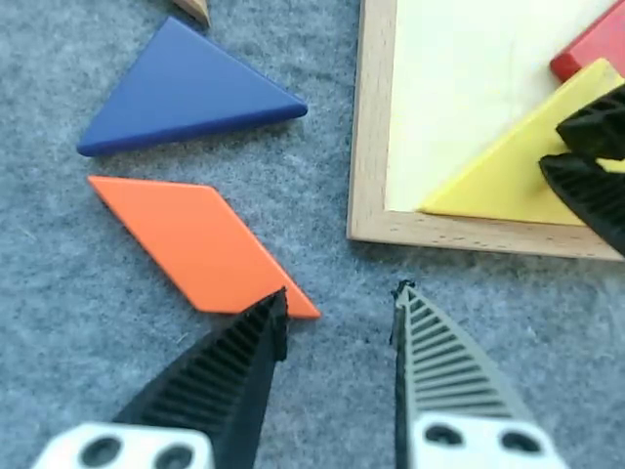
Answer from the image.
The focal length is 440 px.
[request] What is the distance between the camera and the dark blue triangle at (187, 93) (meters)?
[reply] 0.124 m
[request] the depth at the surface at (31, 149) (meters)?
[reply] 0.128 m
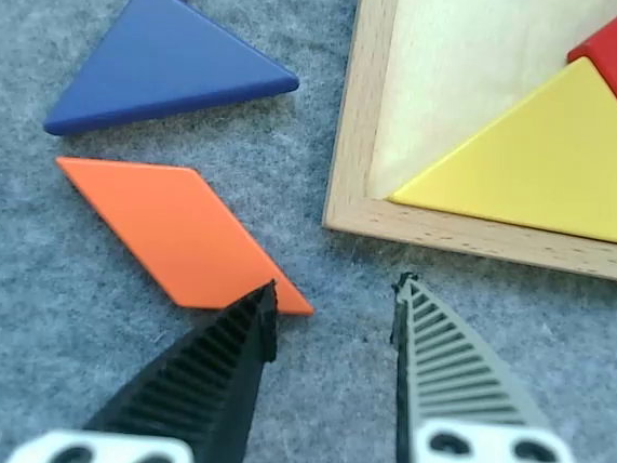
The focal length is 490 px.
[request] What is the distance between the camera and the dark-blue triangle at (165, 65) (meters)?
[reply] 0.122 m
[request] the depth at the surface at (290, 1) (meters)?
[reply] 0.136 m
